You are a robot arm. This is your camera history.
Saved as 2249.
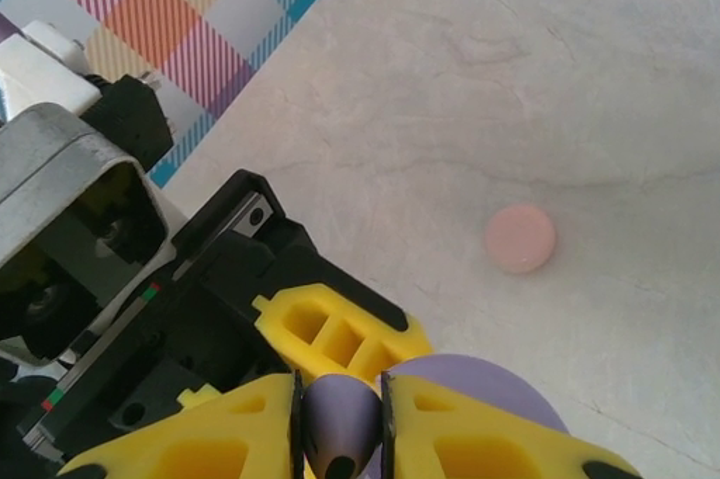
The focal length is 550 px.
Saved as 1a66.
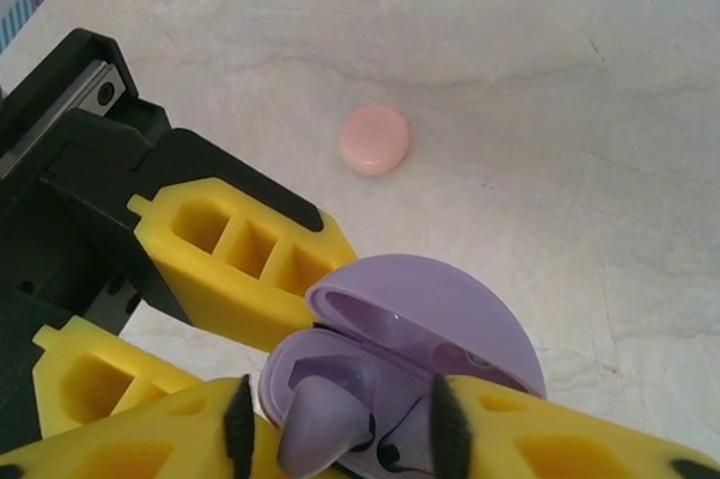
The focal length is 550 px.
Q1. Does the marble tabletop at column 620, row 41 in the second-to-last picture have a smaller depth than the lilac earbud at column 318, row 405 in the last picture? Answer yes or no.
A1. no

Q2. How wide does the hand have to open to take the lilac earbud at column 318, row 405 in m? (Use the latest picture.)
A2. 0.016 m

